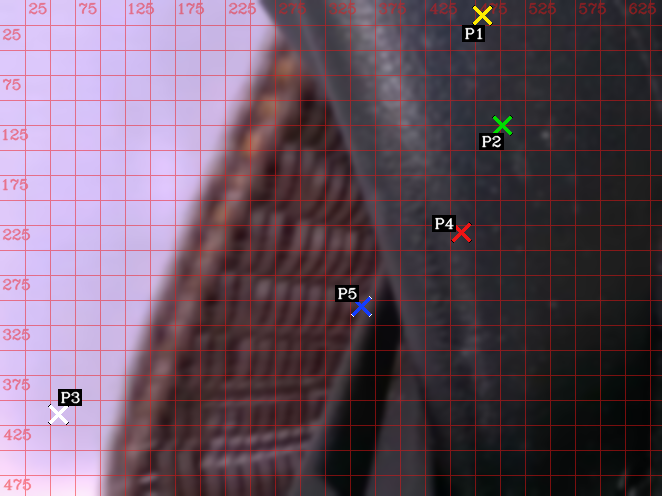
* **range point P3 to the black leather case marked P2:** 21.9 centimetres
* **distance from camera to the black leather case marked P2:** 7.6 centimetres
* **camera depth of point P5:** 24.6 centimetres
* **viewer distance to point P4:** 7.7 centimetres
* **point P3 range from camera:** 25.9 centimetres
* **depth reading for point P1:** 7.4 centimetres
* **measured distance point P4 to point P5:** 17.1 centimetres
